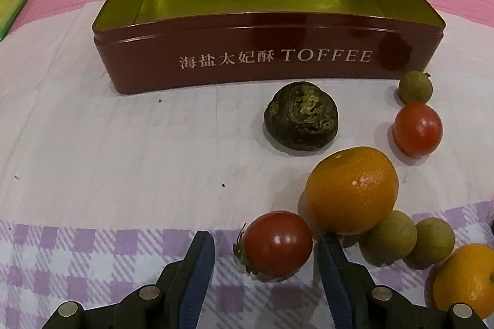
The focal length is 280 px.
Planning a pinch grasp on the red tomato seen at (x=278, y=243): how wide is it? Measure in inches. 1.2
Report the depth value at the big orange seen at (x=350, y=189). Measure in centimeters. 10.5
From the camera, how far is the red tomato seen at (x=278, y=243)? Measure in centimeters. 10.5
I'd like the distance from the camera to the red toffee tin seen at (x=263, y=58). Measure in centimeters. 16.2
